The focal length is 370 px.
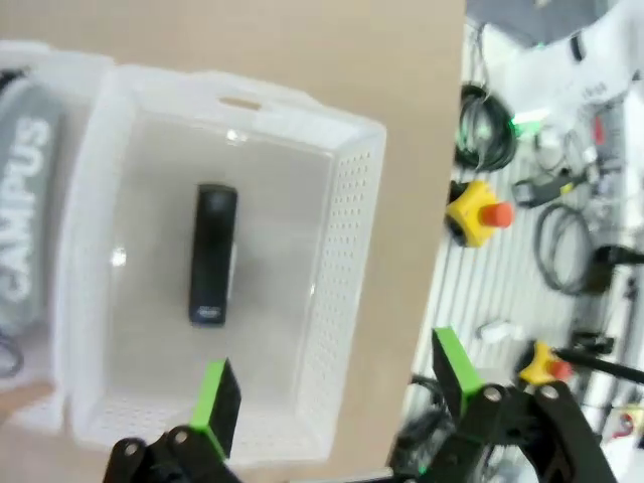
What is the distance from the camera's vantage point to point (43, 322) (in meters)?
0.256

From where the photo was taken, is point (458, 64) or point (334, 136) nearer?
point (334, 136)

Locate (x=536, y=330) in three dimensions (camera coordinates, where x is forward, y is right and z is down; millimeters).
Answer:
(652, 438, 171)

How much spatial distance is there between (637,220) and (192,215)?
0.918 metres

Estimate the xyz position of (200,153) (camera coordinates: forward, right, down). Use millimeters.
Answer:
(301, -108, -82)

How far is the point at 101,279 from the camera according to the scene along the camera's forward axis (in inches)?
10.27

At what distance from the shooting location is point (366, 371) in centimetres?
37.3

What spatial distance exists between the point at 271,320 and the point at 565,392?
0.275 meters

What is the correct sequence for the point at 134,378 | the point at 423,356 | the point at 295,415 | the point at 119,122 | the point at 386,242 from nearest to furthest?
1. the point at 119,122
2. the point at 134,378
3. the point at 295,415
4. the point at 386,242
5. the point at 423,356

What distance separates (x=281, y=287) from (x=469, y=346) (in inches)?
16.33

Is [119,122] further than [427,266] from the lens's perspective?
No

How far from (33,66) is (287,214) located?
0.262m

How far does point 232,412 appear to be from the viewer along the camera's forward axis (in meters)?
0.127

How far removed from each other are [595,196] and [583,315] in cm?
28.5

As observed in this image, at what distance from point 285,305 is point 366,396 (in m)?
0.142

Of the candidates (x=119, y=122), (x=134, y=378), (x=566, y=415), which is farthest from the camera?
(x=134, y=378)

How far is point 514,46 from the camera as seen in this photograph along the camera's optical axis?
1.889ft

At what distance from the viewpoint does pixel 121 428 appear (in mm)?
238

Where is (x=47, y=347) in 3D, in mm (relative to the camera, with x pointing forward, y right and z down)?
(257, -252, 92)

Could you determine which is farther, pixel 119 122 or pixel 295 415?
pixel 295 415

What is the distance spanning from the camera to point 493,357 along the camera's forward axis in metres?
0.614

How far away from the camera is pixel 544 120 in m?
0.523

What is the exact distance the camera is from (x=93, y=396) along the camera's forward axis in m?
0.244
